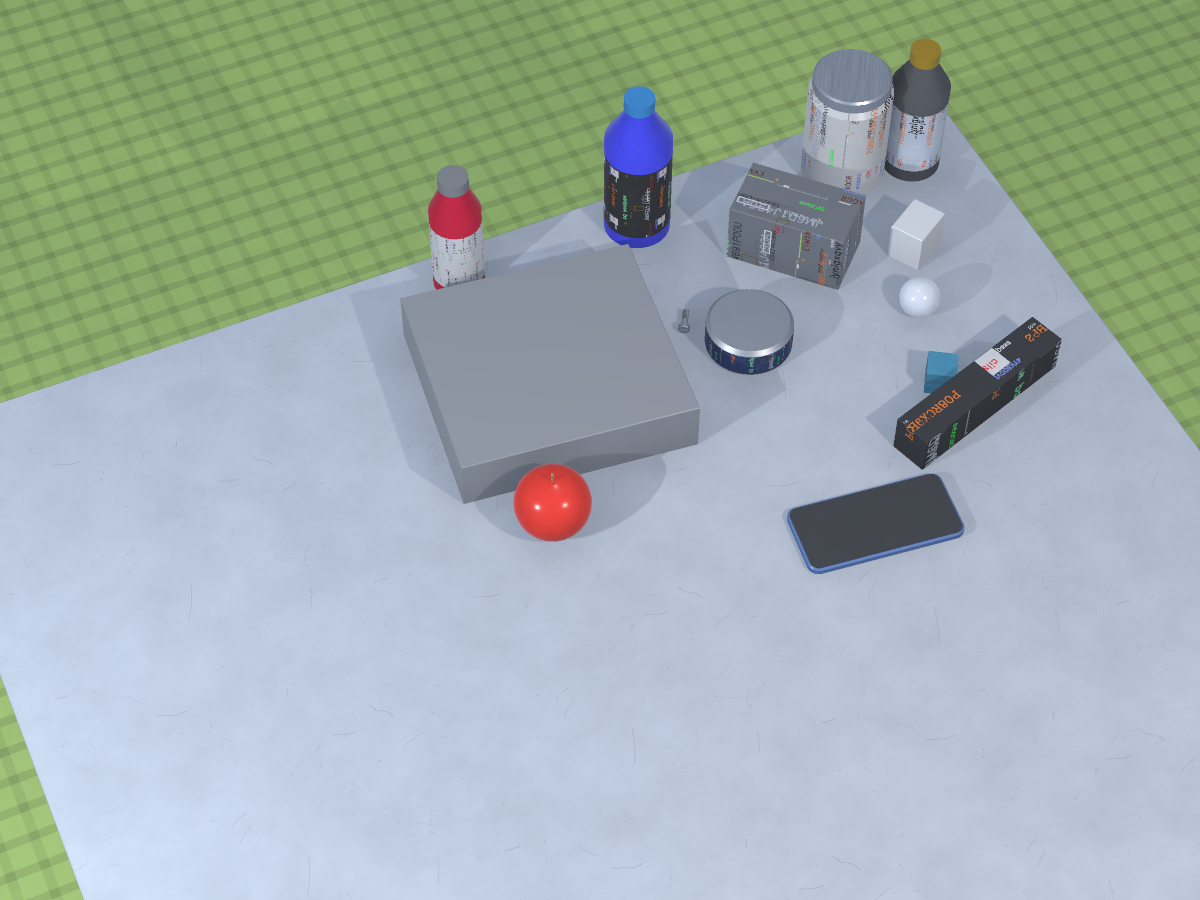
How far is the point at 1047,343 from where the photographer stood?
7.964 feet

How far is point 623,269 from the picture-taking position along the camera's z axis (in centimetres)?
246.4

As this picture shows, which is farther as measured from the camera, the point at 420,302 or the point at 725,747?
the point at 420,302

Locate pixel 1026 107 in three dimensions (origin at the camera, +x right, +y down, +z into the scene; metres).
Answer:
(0.602, -0.483, 3.613)

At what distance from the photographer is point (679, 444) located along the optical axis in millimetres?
2398

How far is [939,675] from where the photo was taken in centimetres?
225.5

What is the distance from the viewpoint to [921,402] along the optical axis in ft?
7.822

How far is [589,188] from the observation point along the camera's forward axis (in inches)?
138.44

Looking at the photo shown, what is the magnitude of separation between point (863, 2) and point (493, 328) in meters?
1.507

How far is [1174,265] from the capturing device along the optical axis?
11.270 feet

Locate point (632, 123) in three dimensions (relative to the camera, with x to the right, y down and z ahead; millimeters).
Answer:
(31, -312, 2444)

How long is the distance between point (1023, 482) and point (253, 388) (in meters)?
0.734

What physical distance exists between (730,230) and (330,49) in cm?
132.1

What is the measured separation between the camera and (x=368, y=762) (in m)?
2.200

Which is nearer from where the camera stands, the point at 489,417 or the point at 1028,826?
the point at 1028,826

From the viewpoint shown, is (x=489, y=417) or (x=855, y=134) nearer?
(x=489, y=417)

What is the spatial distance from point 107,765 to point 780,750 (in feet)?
1.899
